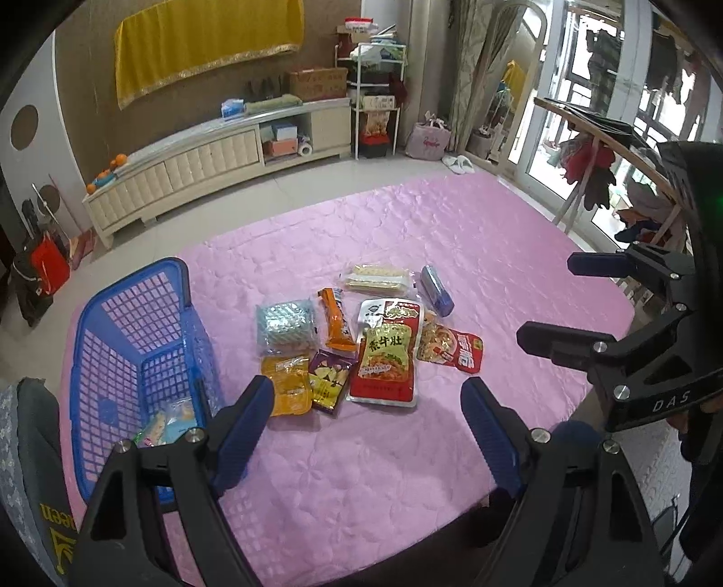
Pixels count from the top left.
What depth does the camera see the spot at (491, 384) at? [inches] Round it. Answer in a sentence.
From the viewpoint of this photo, the spot at (491, 384) is 12 in away.
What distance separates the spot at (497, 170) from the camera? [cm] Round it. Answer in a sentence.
Relative to the camera, the spot at (497, 170) sits at a depth of 165 cm.
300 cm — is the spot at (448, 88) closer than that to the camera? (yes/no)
yes
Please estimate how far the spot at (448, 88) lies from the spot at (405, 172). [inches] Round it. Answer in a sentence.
As the crow flies, the spot at (448, 88) to the spot at (405, 172) is 30 in.
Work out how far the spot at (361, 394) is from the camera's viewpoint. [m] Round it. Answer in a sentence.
Along the camera's viewing axis, the spot at (361, 394) is 0.29 m out.
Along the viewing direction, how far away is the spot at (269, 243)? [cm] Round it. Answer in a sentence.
From where the picture was taken, the spot at (269, 243) is about 45 cm away.
